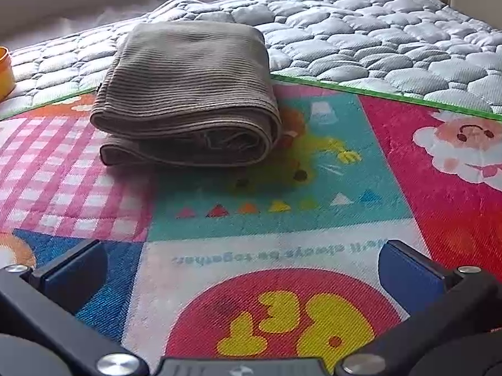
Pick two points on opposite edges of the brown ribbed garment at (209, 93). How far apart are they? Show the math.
Actual size ≈ 15.4 cm
Endpoints: (97, 92), (273, 94)
Size in pixels = √((273 − 97)² + (94 − 92)²) = 176 px
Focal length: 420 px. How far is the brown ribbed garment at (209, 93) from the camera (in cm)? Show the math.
Depth = focal length × actual size ÷ size in pixels = 420 × 15.4 ÷ 176 = 36.8 cm
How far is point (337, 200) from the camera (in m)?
0.303
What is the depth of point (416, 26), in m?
0.615
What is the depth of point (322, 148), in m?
0.358
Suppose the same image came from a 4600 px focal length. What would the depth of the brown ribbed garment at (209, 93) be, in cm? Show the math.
Depth = focal length × actual size ÷ size in pixels = 4600 × 15.4 ÷ 176 = 402.5 cm
